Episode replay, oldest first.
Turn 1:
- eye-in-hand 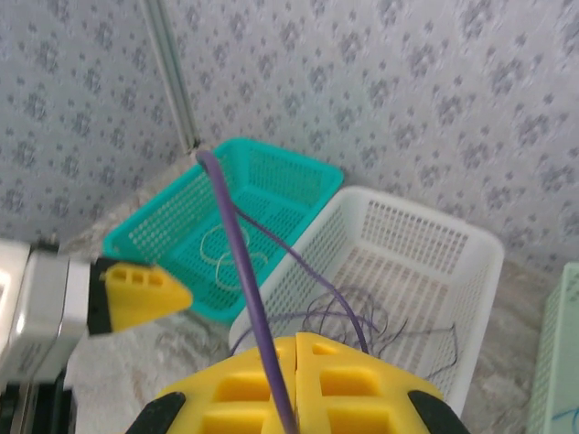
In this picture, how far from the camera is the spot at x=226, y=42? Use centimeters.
roughly 69.9 cm
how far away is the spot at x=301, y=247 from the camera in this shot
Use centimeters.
roughly 52.8 cm
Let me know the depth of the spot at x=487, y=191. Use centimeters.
roughly 59.3 cm
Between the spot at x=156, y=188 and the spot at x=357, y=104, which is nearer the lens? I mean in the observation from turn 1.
the spot at x=357, y=104
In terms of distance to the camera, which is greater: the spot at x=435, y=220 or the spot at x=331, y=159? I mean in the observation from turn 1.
the spot at x=331, y=159
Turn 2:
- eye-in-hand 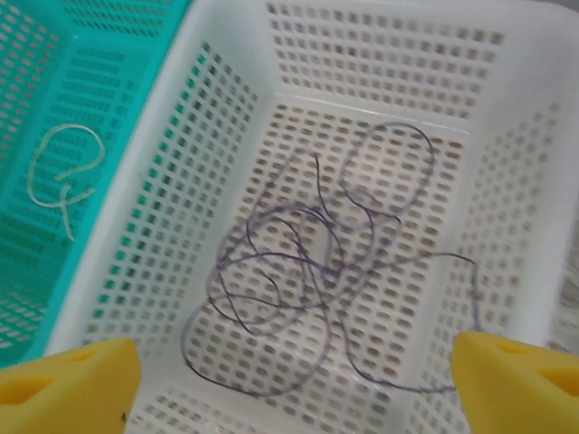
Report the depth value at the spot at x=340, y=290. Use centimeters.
roughly 29.0 cm
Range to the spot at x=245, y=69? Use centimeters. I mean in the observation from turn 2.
roughly 30.4 cm
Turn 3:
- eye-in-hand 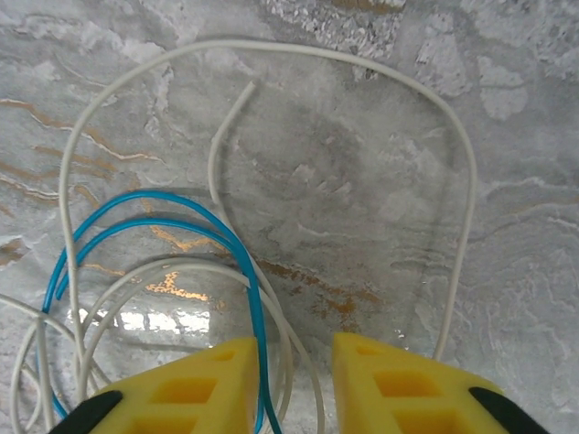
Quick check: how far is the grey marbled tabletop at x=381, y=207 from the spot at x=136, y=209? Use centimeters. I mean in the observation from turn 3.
roughly 6.8 cm
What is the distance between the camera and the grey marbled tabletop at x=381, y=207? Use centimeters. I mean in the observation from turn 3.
roughly 9.7 cm
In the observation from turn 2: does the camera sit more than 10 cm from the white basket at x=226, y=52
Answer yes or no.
yes
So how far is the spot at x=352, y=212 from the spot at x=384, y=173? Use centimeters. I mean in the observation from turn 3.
roughly 1.3 cm
